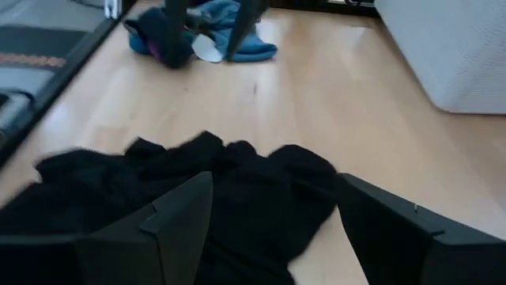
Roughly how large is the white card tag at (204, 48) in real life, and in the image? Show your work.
Actual span ~ 5.0 cm
Edges: (196, 36), (214, 62)
Apparent span = sqrt((214 - 196)**2 + (62 - 36)**2) = 32 px
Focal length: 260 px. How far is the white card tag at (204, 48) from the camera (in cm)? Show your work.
Distance = focal length * actual span / apparent span = 260 * 5.0 / 32 = 40.6 cm
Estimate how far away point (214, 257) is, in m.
0.18
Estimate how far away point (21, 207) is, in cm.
17.4
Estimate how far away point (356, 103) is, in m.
0.34
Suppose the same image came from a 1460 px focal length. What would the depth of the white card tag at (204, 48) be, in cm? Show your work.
Distance = focal length * actual span / apparent span = 1460 * 5.0 / 32 = 228.1 cm
